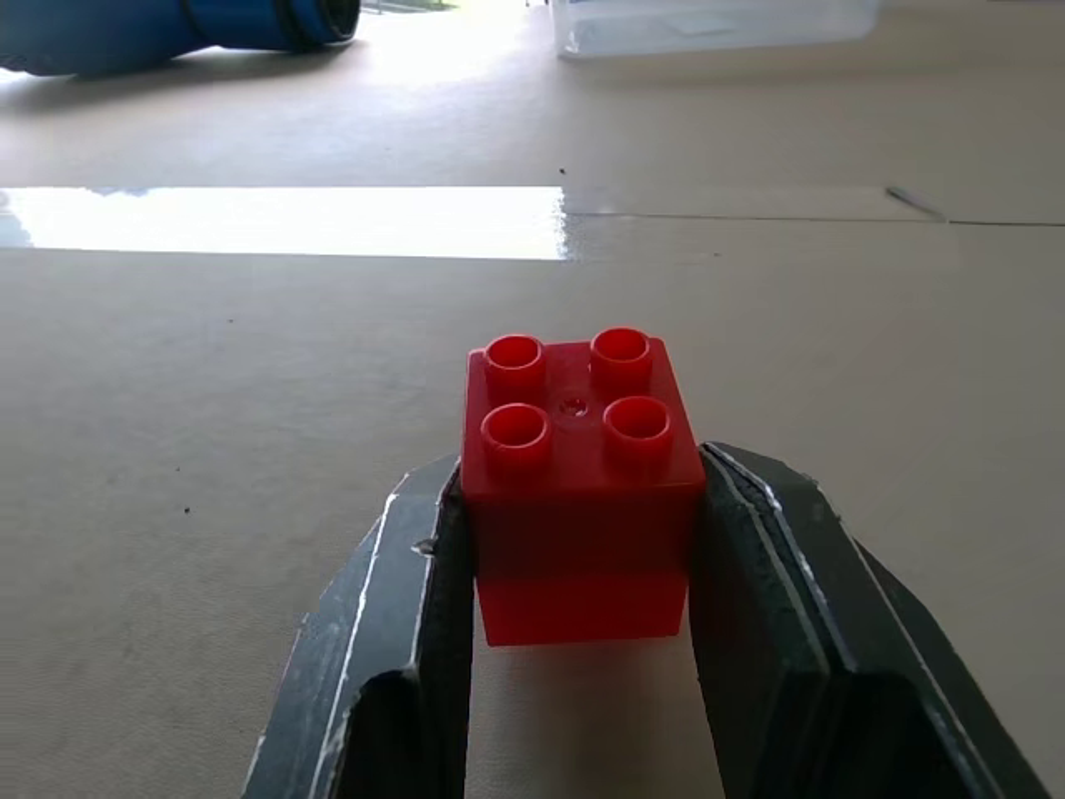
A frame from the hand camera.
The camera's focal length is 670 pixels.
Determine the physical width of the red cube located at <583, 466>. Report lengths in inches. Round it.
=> Probably around 1 inch.
